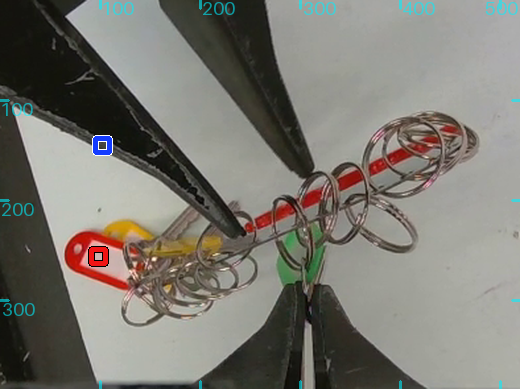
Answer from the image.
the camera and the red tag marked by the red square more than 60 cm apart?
No
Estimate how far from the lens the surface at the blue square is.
12 cm from the camera.
